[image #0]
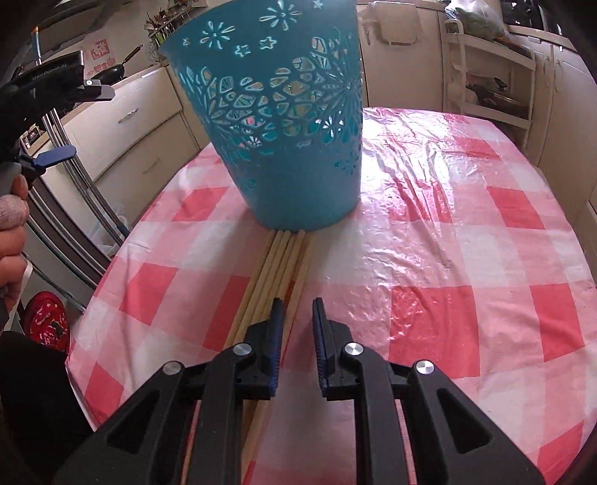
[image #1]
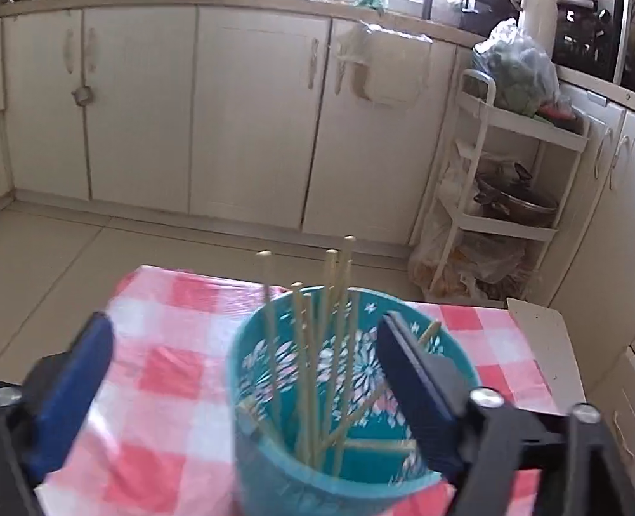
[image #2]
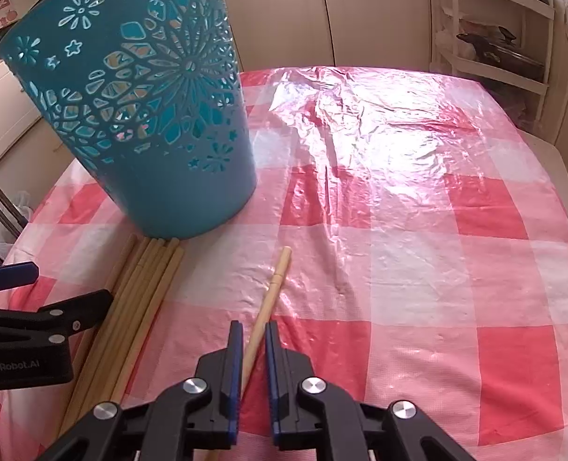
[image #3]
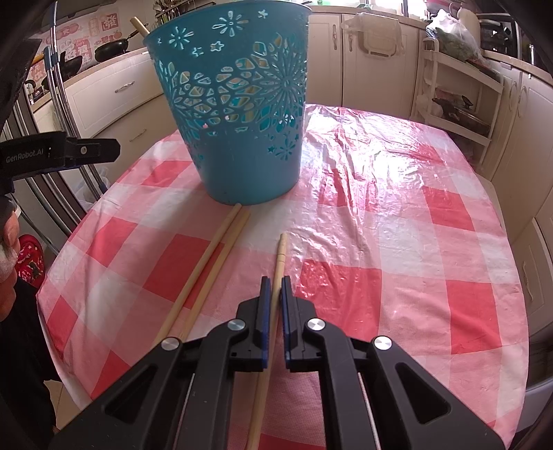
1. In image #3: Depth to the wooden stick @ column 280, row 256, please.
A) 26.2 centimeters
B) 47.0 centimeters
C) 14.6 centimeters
C
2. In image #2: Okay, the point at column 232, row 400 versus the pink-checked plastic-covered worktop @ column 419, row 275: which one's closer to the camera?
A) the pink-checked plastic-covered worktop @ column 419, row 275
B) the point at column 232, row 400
B
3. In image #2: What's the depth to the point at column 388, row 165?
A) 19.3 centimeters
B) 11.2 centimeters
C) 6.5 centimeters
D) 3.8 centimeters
A
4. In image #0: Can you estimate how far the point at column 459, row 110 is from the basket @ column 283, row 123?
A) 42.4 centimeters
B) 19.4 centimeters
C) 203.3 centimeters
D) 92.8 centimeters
D
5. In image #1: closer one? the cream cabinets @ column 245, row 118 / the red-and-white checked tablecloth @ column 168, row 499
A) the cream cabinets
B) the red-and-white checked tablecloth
B
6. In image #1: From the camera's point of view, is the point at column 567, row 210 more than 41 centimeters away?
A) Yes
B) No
A
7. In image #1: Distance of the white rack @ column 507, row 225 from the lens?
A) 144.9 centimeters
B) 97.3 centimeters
B
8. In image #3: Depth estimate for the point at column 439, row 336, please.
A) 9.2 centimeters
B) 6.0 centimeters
A
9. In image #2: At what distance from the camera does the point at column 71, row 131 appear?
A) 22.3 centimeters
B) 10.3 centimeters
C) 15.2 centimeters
B
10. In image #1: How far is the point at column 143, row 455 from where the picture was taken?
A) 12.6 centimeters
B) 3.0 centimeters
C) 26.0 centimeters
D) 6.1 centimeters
C
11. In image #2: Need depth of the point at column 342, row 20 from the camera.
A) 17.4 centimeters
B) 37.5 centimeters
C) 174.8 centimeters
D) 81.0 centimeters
D
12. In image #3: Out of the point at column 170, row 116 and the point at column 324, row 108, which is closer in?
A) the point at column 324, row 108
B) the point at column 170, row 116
A
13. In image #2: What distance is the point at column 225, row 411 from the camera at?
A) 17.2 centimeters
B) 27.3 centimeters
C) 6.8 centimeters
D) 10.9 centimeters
C
